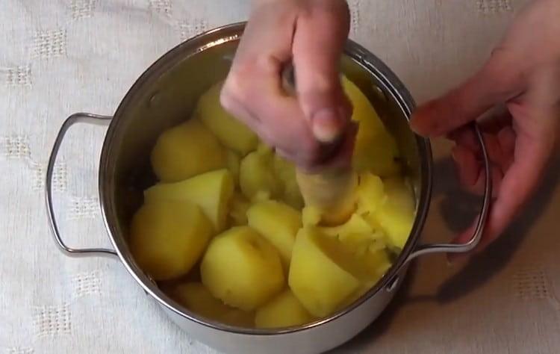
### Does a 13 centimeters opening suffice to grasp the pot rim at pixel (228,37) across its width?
no

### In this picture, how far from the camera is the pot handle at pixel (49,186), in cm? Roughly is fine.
74 centimeters

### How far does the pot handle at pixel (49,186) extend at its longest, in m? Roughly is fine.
0.09 meters

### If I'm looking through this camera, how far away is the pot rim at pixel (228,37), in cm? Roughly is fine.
79 centimeters

